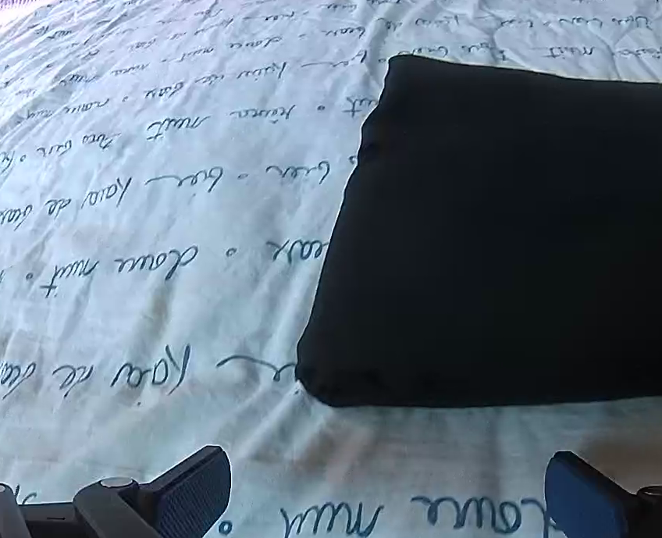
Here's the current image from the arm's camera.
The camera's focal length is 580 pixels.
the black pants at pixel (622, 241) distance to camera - 0.189 meters.
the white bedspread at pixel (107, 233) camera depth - 0.296 meters.
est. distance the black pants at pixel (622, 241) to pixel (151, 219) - 0.225 meters.
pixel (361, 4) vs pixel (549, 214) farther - Pixel (361, 4).
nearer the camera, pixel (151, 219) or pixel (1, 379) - Pixel (1, 379).
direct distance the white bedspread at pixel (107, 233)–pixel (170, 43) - 0.288 meters.
